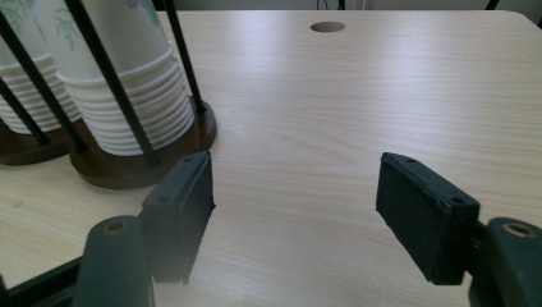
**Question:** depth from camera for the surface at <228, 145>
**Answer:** 20.9 cm

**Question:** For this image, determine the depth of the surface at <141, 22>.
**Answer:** 15.6 cm

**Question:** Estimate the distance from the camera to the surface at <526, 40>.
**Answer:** 30.5 cm

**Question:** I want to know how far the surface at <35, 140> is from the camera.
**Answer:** 21.4 cm

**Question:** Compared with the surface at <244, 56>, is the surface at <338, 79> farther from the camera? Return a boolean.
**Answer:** false

